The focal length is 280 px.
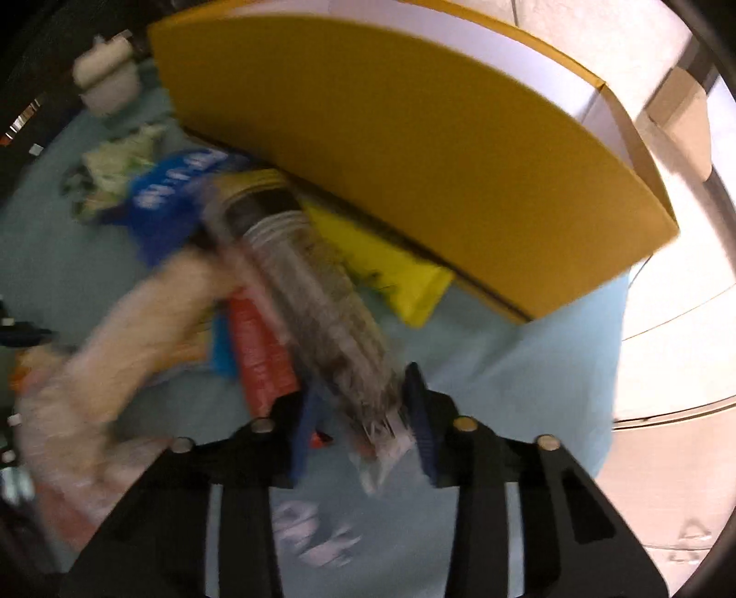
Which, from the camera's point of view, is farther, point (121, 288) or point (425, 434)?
point (121, 288)

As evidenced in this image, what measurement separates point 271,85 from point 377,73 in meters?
0.060

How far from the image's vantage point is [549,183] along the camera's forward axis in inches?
2.98

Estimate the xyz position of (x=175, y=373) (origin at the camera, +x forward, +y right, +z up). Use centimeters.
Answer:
(12.3, -10.1, -3.8)

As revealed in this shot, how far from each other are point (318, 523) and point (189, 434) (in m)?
0.079

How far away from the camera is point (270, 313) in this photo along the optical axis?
108 mm

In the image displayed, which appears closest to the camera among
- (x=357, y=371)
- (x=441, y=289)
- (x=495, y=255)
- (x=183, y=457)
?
(x=183, y=457)

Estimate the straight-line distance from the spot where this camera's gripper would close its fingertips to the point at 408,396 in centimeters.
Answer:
3.1

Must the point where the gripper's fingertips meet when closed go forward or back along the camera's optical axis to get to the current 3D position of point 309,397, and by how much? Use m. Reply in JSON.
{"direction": "back", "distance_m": 0.036}

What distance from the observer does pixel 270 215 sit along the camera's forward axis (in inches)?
4.20

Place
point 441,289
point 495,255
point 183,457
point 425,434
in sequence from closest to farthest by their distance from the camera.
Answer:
point 183,457, point 425,434, point 495,255, point 441,289

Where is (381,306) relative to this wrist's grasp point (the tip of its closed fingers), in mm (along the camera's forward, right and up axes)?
(20, 8, 34)

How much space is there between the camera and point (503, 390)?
13.9cm

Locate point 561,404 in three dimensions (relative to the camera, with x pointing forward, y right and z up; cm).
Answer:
(13.8, 12.3, -6.4)

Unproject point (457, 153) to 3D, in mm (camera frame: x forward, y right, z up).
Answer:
(90, 34, 54)

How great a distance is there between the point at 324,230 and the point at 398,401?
0.305 ft

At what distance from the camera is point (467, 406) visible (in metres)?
0.134

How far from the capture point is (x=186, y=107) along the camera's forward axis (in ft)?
0.478

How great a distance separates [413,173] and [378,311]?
72 millimetres

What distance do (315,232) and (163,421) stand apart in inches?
5.05

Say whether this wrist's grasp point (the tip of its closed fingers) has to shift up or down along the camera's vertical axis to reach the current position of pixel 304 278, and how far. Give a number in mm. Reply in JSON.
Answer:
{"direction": "up", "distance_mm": 45}

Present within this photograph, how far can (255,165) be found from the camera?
151mm

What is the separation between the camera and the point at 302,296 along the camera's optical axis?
10.3cm

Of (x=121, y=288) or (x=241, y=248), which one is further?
(x=121, y=288)

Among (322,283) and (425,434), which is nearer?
(425,434)

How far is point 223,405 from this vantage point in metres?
0.123

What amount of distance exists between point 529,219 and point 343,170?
0.091 metres
